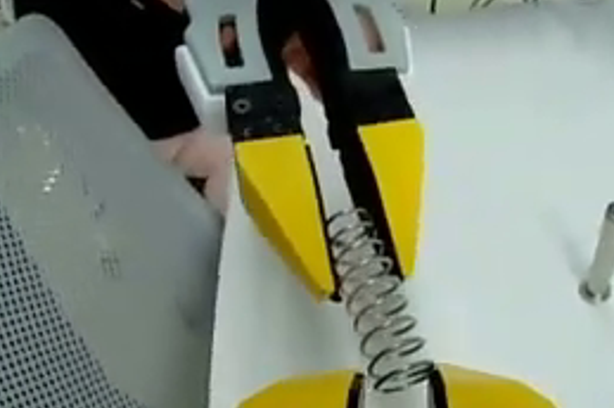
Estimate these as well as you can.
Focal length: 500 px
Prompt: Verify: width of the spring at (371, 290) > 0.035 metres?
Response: no

